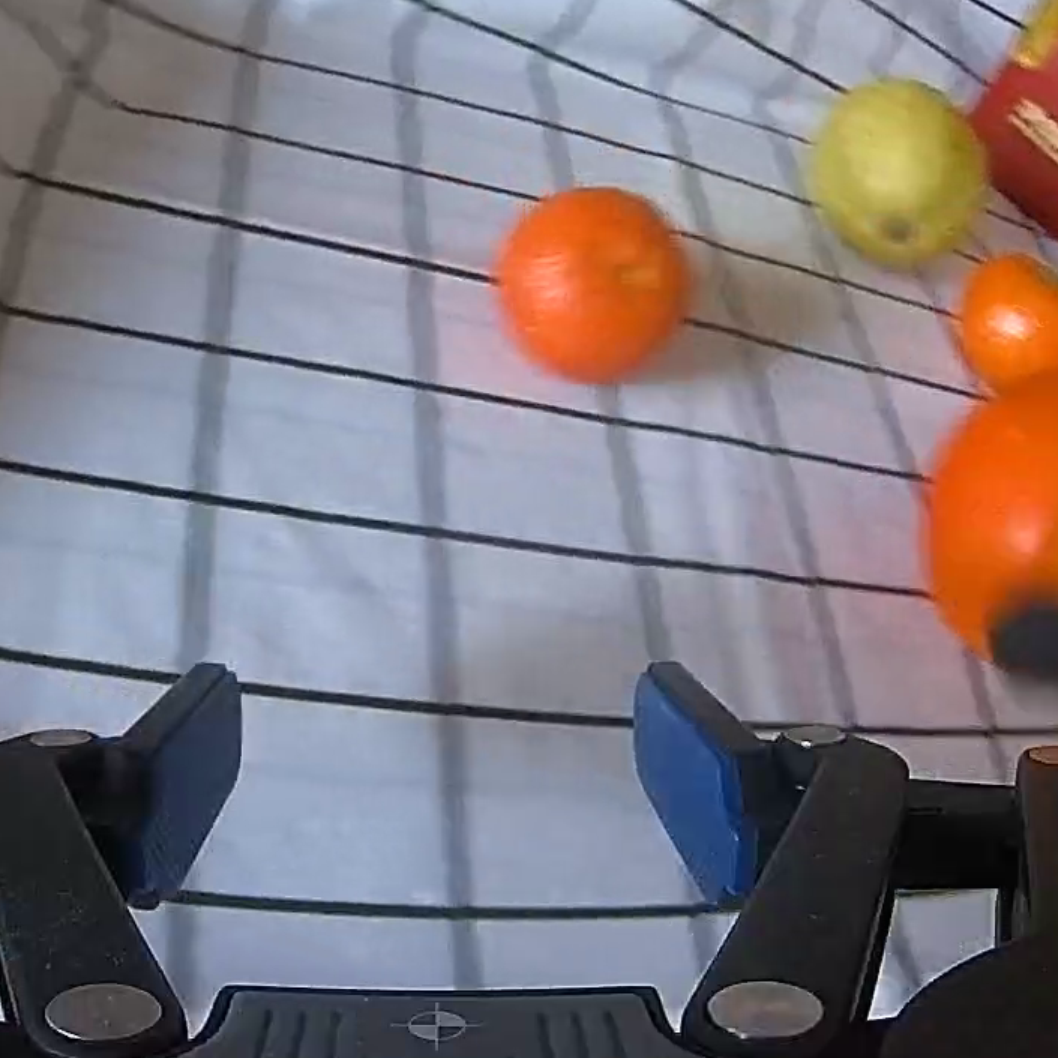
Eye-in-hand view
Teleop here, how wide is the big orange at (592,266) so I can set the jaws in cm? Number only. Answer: 4.5
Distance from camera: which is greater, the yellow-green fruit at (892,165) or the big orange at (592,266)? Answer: yellow-green fruit
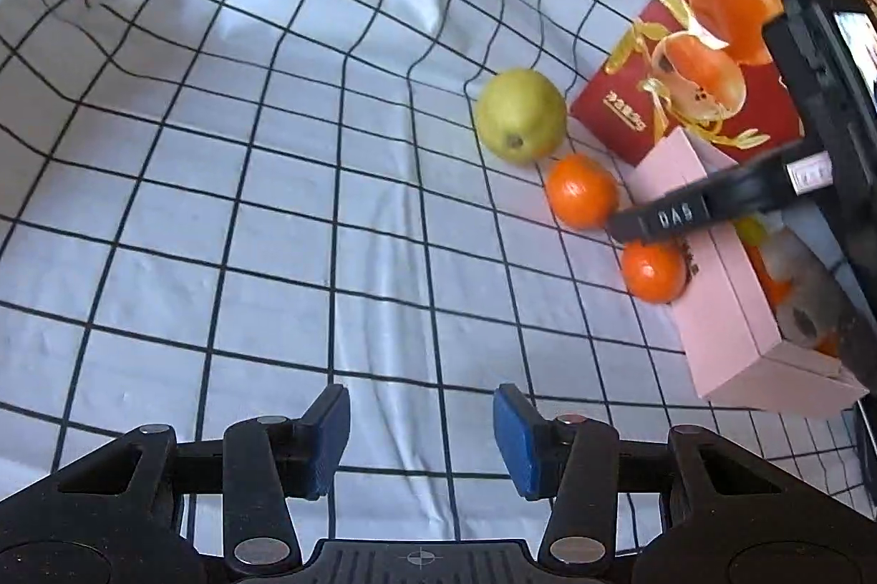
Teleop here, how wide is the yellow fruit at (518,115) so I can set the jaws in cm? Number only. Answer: 5.7
